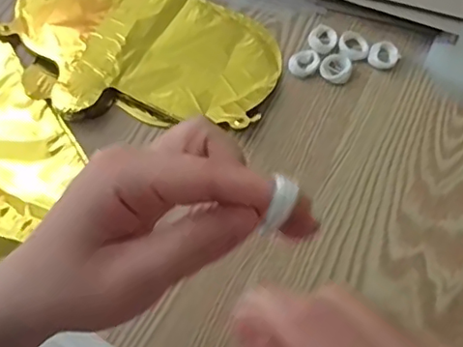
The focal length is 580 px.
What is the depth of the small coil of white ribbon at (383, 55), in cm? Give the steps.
Edges: (366, 57), (400, 57)
Real size ≈ 2.9 cm
Size in pixels = 400 - 366 = 34 px
Depth = focal length * real size / size in pixels = 580 * 2.9 / 34 = 49.5 cm
